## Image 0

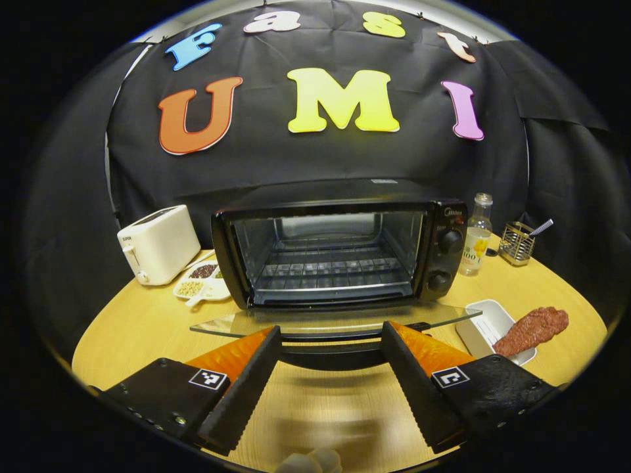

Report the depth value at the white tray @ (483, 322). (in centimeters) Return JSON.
{"result_cm": 20.7}
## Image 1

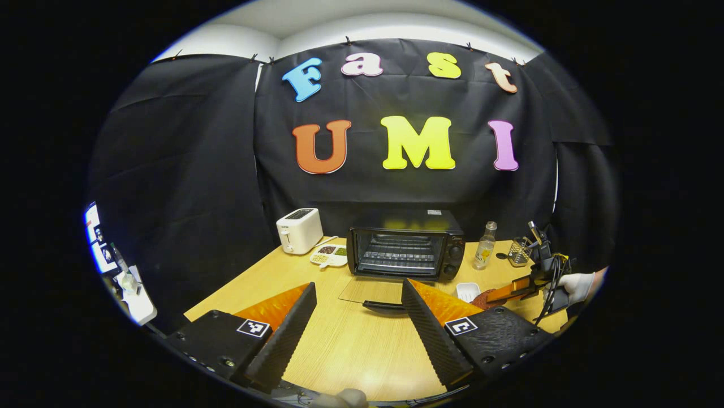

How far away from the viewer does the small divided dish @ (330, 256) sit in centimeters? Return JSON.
{"result_cm": 62.4}
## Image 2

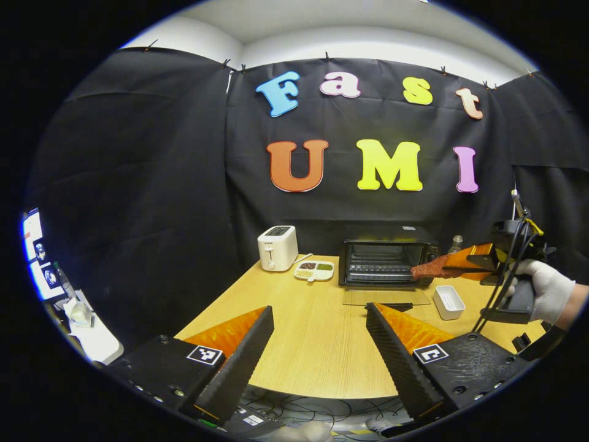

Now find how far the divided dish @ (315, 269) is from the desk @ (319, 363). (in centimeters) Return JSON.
{"result_cm": 43.0}
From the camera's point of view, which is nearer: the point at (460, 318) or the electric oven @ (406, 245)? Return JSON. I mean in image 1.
{"result": "point at (460, 318)"}
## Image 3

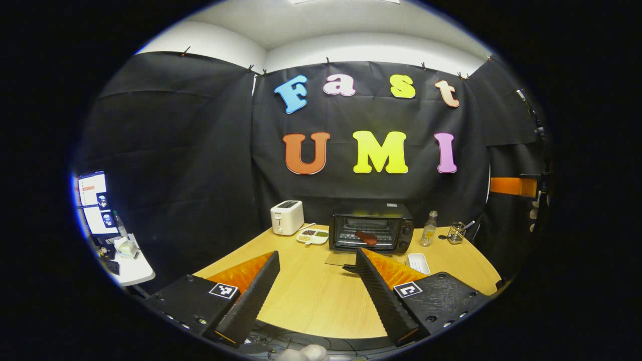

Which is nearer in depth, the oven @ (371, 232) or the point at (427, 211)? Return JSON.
{"result": "oven @ (371, 232)"}
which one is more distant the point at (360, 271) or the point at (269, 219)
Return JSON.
{"result": "point at (269, 219)"}
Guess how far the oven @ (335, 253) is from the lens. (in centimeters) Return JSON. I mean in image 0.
{"result_cm": 38.2}
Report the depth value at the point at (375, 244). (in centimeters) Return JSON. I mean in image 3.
{"result_cm": 55.7}
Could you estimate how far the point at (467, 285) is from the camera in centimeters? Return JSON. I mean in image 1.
{"result_cm": 37.6}
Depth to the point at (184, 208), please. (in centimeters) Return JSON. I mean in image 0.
{"result_cm": 47.0}
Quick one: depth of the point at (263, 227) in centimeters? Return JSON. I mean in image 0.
{"result_cm": 36.2}
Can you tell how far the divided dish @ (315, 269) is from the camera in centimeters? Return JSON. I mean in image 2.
{"result_cm": 71.3}
